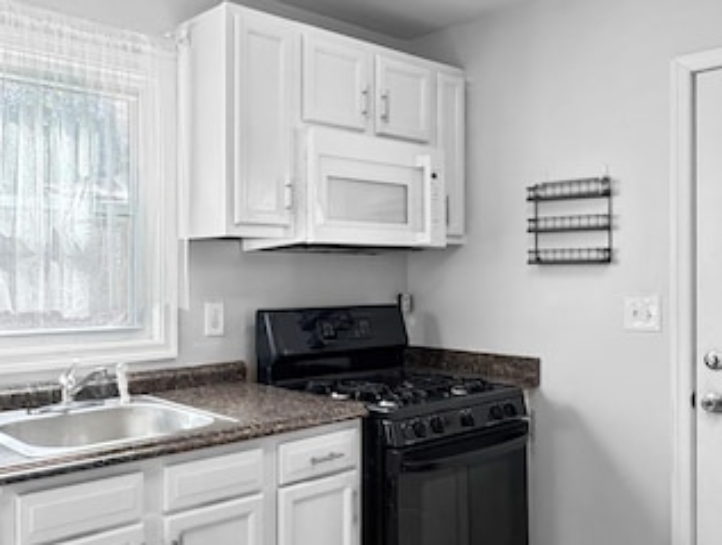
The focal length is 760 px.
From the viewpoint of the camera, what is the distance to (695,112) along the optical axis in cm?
278

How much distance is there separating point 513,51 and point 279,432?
76.9 inches

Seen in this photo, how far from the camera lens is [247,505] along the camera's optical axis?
2082 mm

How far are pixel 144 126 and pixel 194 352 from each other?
84 centimetres

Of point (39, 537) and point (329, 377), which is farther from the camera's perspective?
point (329, 377)

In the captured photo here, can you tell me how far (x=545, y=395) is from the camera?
10.3 ft

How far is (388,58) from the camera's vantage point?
9.91ft

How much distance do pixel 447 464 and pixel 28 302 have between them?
4.79 feet

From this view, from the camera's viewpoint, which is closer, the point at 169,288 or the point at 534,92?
the point at 169,288

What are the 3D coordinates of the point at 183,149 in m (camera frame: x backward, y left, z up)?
(-2.62, 0.64, 0.44)

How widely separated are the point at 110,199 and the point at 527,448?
1835 millimetres

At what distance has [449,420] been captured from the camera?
8.48 ft

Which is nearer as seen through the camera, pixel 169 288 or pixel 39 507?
pixel 39 507

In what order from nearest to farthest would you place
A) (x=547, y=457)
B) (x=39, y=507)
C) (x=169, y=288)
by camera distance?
(x=39, y=507) → (x=169, y=288) → (x=547, y=457)

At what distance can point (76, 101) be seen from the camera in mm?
2395

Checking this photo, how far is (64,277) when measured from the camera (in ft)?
7.79

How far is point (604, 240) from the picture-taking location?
2.98m

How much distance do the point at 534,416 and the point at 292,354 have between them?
3.36 feet

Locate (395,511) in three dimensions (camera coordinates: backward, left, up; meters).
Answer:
(-2.40, -0.09, -0.74)

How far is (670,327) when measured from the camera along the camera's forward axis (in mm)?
2823

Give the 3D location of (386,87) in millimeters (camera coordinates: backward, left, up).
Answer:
(-3014, -84, 723)

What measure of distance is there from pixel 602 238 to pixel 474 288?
581 millimetres

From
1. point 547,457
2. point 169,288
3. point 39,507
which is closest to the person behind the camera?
point 39,507
